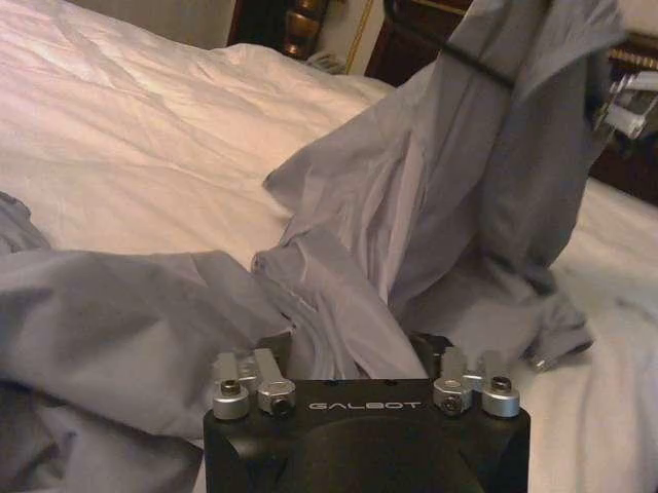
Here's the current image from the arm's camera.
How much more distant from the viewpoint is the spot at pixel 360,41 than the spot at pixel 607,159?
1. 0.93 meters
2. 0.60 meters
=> 1
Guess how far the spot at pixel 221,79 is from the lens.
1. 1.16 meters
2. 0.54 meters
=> 1
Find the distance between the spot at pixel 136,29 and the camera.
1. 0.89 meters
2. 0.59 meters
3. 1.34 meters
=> 3
